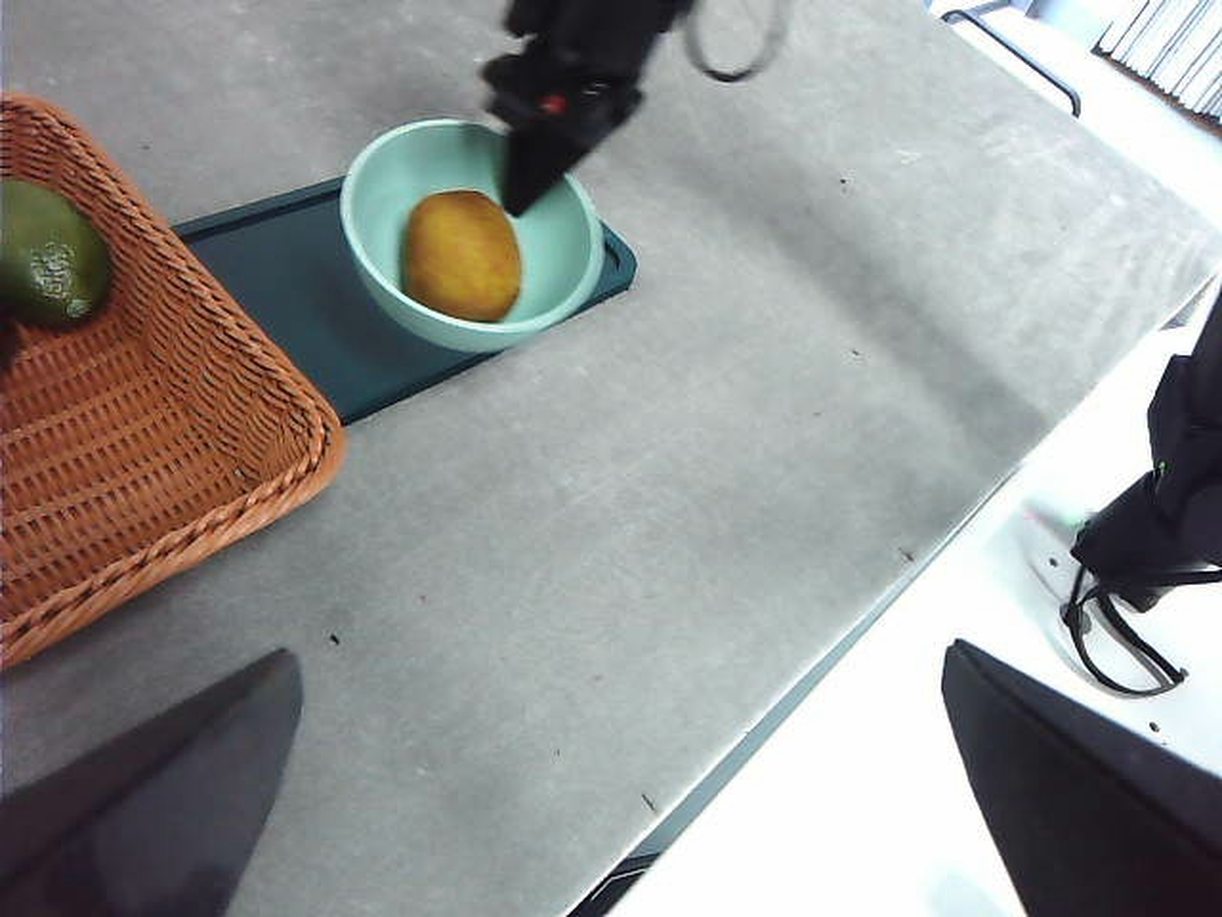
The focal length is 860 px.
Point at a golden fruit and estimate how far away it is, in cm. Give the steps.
Pixel: (461, 256)
Opposite edges: (403, 255), (520, 255)
Size in the image = 520 - 403 = 117 px
Physical size ~ 6.5 cm
Depth = focal length * physical size / size in the image = 860 * 6.5 / 117 = 47.8 cm
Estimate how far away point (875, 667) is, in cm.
46.3
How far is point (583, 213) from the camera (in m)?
0.50
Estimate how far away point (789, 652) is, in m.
0.45
